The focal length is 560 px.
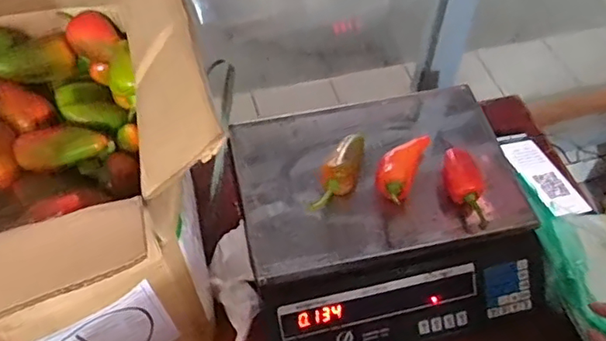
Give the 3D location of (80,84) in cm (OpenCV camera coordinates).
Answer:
(-25.4, -9.8, 63.8)

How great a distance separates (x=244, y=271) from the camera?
2.302ft

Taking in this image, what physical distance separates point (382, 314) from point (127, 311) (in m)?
0.301

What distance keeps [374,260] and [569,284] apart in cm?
24.7

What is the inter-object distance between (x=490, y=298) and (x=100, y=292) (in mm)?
459

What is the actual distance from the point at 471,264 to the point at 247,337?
282 mm

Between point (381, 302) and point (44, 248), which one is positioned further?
point (381, 302)

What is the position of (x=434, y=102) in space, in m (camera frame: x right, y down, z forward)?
(0.182, -0.094, 0.765)

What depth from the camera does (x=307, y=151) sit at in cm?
73.0

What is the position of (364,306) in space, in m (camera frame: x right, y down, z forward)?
(0.072, 0.160, 0.650)

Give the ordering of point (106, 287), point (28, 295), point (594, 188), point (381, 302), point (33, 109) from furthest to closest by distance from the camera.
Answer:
point (594, 188) → point (381, 302) → point (33, 109) → point (106, 287) → point (28, 295)

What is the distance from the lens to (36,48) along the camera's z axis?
588 mm

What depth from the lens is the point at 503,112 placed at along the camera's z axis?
959 millimetres

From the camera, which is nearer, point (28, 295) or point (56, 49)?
point (28, 295)

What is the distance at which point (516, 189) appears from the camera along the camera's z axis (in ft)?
2.222

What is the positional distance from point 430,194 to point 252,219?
21.8cm

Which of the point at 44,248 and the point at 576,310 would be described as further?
the point at 576,310

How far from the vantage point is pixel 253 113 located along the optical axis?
140.9cm

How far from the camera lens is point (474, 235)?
652 millimetres

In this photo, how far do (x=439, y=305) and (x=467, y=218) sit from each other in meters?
0.111

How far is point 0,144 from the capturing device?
0.548 metres

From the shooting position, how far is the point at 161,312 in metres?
0.534

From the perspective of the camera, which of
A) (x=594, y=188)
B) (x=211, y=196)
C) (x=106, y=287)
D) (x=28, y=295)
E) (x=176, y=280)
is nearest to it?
(x=28, y=295)
